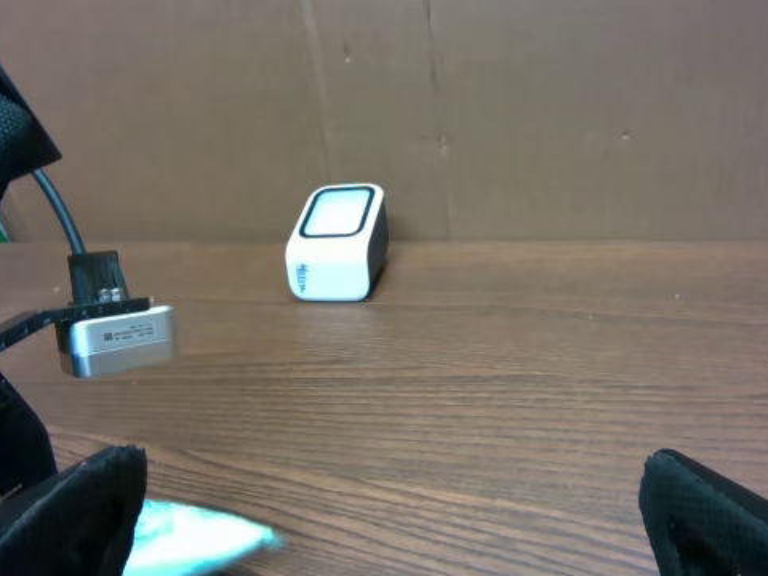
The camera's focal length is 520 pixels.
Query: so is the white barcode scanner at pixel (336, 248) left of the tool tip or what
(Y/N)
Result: Y
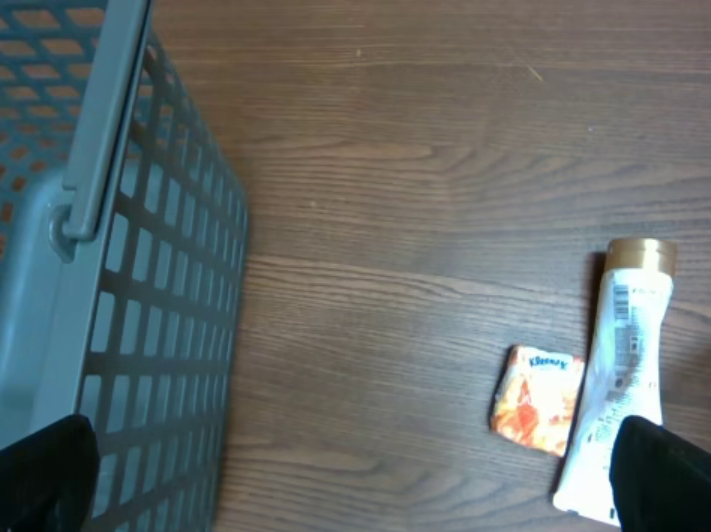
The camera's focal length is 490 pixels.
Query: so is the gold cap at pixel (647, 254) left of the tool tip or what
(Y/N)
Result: N
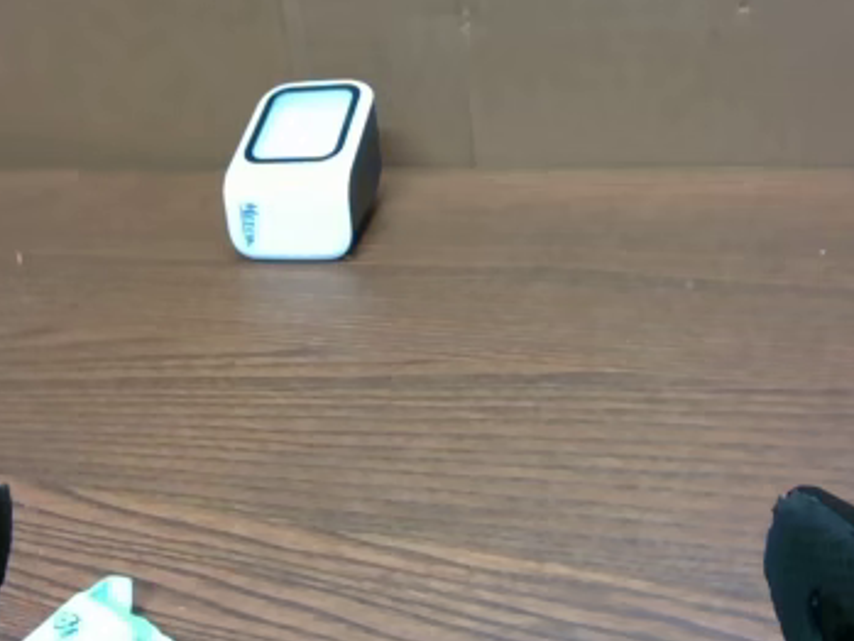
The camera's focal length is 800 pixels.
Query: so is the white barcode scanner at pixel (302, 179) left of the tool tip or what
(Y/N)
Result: Y
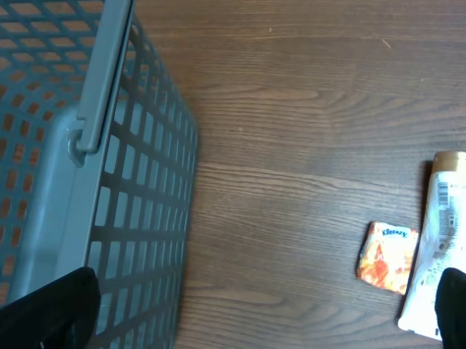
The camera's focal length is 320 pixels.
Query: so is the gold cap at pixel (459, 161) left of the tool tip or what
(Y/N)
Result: N
